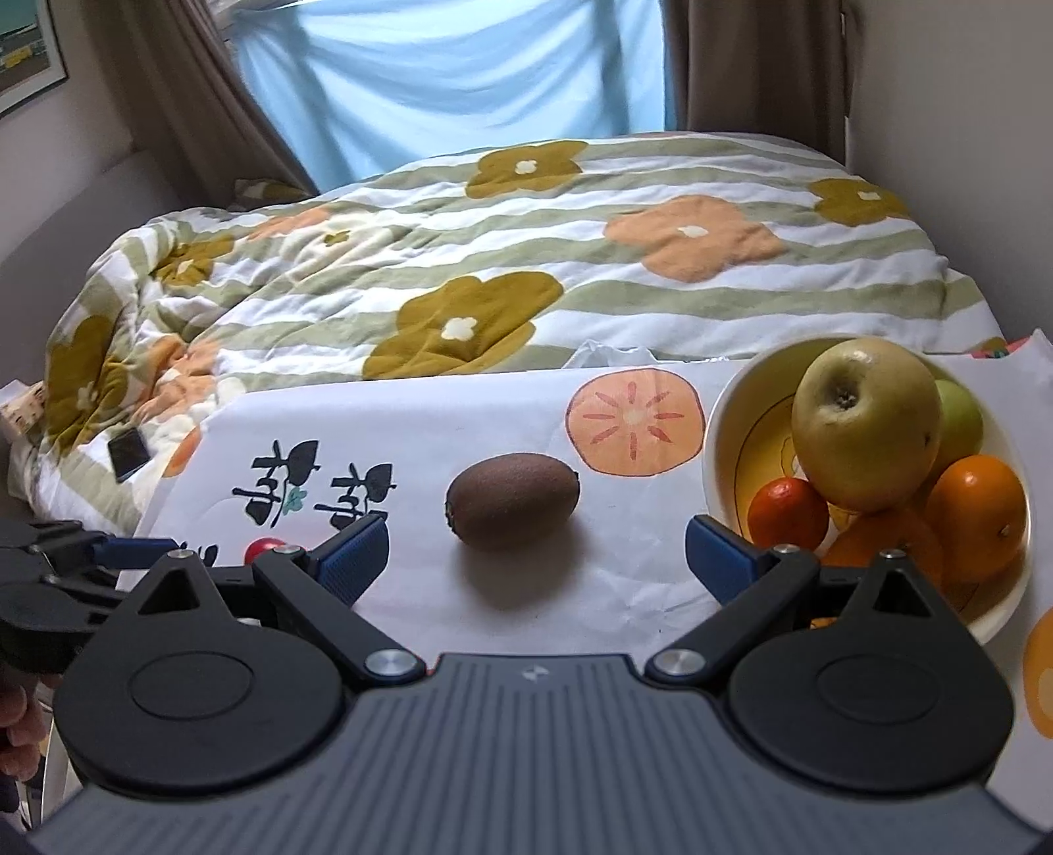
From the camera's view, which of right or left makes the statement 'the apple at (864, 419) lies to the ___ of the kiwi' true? Right.
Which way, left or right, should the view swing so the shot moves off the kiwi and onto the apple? Right.
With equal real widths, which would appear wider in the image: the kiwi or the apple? The apple.
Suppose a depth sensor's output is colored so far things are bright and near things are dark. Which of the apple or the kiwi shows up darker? The apple.
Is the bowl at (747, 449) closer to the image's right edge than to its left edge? Yes.
